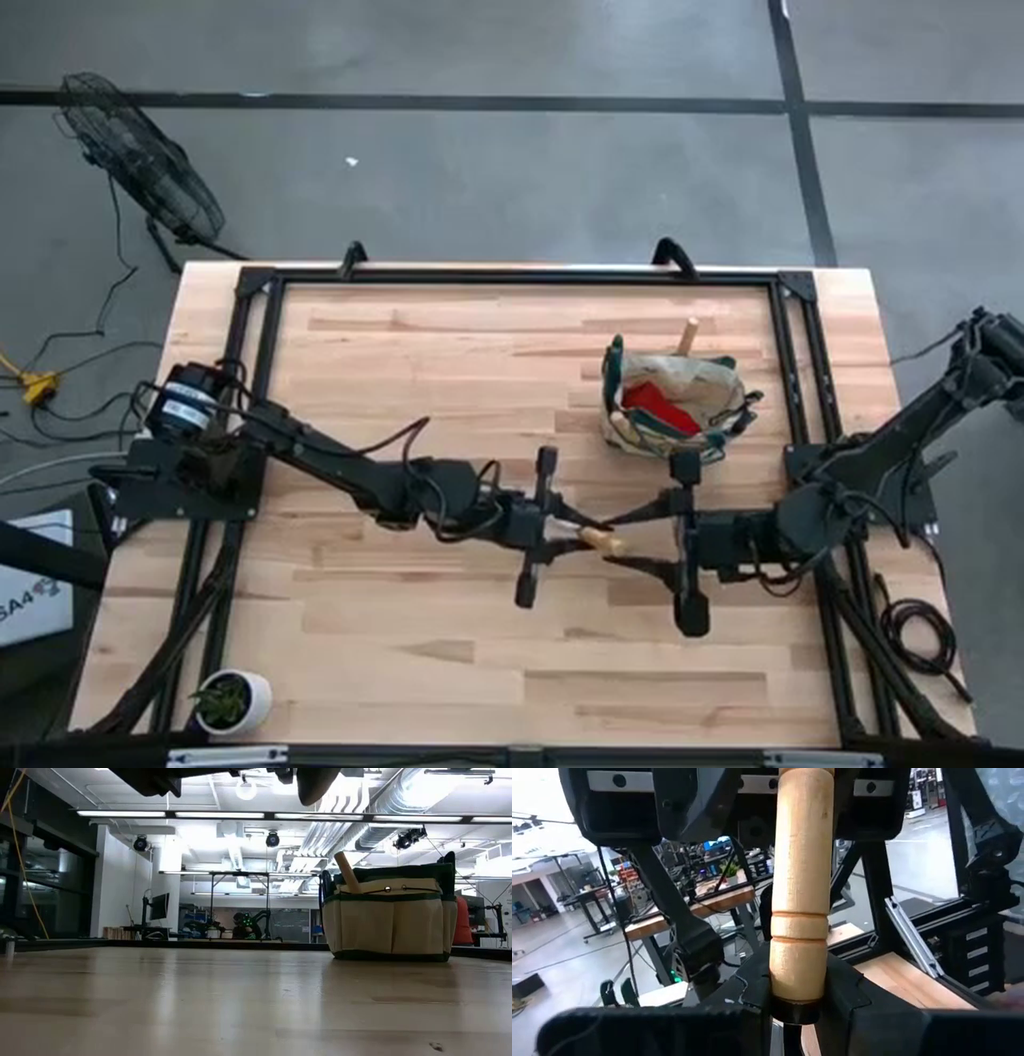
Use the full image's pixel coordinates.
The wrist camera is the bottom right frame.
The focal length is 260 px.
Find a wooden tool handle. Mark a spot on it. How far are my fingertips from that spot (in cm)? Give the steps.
Where the fingertips would meet: pixel (793, 959), depth: about 11.0 cm
Wooden tool handle: pixel (799, 888), depth: about 7.5 cm
Forward = object depth - fingertip depth = 7.5 - 11.0 = -3.5 cm
Right of the fingertips: about -0.1 cm
Down from the fingertips: about -2.6 cm
Total distance = sqrt(forward^2 + right^2 + down^2) = sqrt((-3.5)^2 + (-0.1)^2 + (-2.6)^2) = 4.4 cm
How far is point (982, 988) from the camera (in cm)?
53.6
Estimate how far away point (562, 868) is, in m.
4.54
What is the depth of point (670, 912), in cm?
43.9
